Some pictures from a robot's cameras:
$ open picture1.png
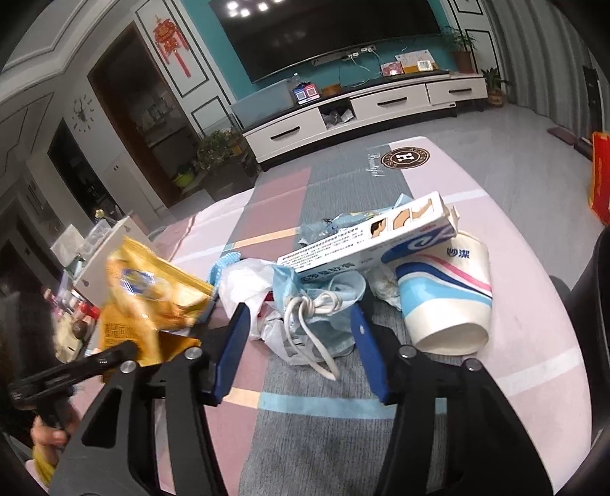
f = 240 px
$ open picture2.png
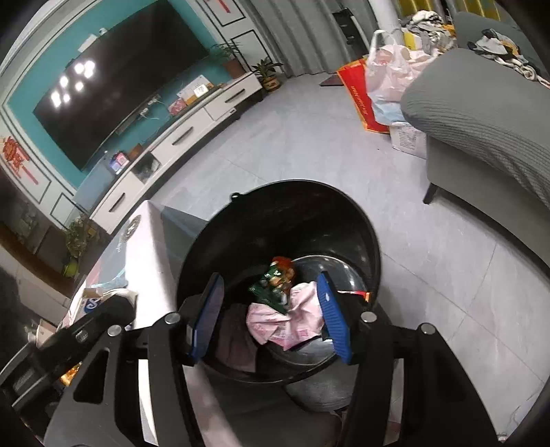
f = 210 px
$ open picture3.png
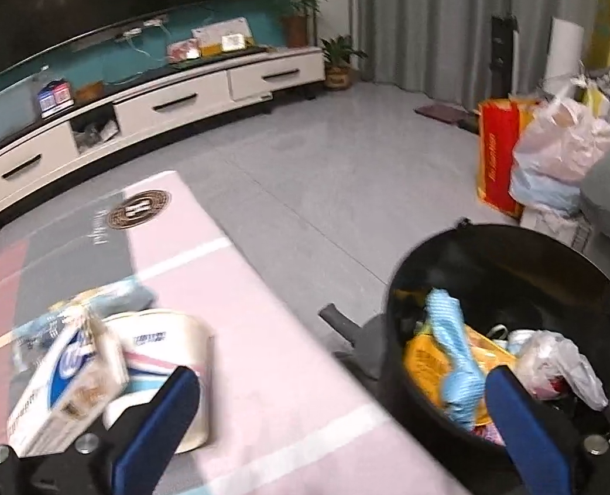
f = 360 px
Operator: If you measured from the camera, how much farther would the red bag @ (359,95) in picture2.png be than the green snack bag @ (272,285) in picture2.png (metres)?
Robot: 0.44 meters.
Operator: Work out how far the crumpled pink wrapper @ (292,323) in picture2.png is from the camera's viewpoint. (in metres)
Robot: 0.28 meters.
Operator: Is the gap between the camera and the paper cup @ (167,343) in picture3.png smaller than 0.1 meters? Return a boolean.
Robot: False
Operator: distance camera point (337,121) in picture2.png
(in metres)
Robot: 1.07 meters.
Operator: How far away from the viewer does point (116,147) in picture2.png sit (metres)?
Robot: 1.50 meters.
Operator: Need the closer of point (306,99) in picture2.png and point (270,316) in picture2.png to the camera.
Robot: Point (270,316) in picture2.png.
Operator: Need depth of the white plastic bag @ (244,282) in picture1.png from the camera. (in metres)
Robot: 0.18 meters.
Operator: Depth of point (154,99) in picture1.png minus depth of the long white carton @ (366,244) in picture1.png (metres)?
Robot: 1.75 meters.
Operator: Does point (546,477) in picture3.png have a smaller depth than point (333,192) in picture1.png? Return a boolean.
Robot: True
